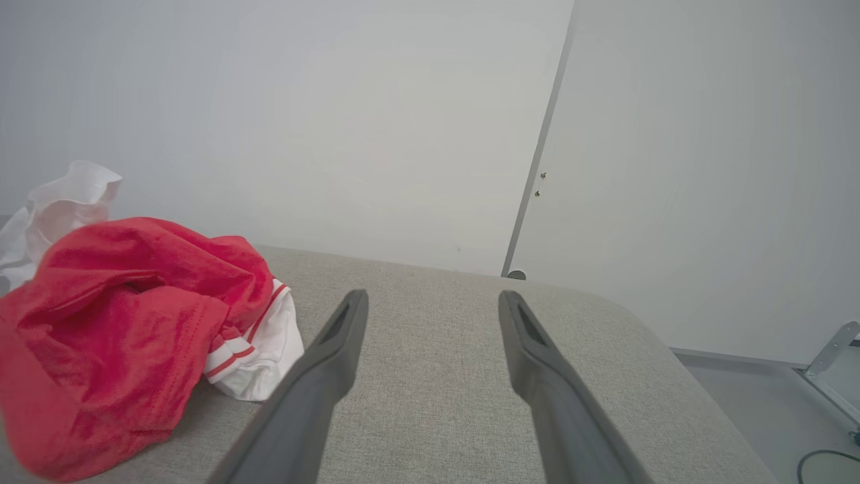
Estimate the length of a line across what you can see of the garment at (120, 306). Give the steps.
Real size ~ 13.0 cm
Endpoints: (84, 227), (175, 425)
Size in the image = sqrt((175 - 84)**2 + (425 - 227)**2) = 218 px
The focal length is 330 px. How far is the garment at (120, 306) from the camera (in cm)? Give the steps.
Distance = focal length * real size / size in the image = 330 * 13.0 / 218 = 19.7 cm
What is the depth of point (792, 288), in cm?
73.4
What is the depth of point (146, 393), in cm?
17.9
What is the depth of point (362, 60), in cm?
52.4
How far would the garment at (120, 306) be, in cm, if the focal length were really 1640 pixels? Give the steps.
Distance = focal length * real size / size in the image = 1640 * 13.0 / 218 = 97.8 cm
